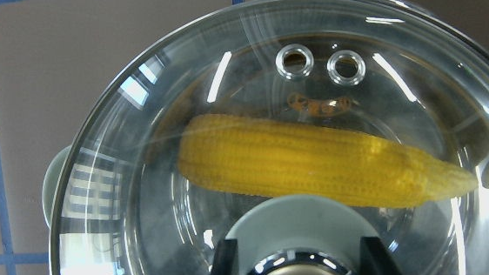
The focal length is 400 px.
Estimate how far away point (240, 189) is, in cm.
24.5
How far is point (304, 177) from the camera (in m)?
0.233
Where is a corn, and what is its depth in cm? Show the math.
Location: (230, 154)
Edge pixels: (180, 148), (475, 181)
Size in pixels = sqrt((475 - 180)^2 + (181 - 148)^2) = 297 px
True size: about 17.6 cm
Distance from the camera = focal length * true size / size in pixels = 400 * 17.6 / 297 = 23.7 cm
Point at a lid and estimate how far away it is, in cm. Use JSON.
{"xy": [377, 59], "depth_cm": 22.6}
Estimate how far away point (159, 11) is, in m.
0.337
